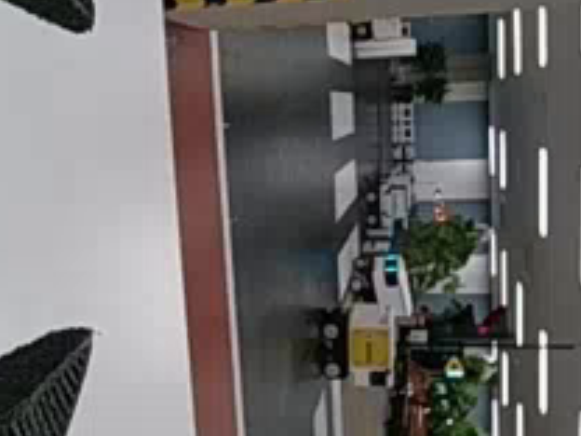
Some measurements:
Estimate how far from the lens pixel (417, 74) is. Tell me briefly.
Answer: I'd say 12.10 metres.
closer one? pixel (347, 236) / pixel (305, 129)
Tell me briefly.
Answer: That's pixel (305, 129).
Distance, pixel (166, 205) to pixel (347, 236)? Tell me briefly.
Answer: Straight line: 7.34 metres.
